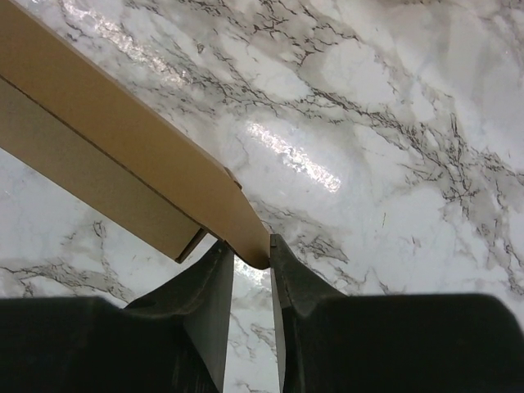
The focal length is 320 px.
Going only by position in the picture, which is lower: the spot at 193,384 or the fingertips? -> the spot at 193,384
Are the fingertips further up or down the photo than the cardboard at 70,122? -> down
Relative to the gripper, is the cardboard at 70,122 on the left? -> yep
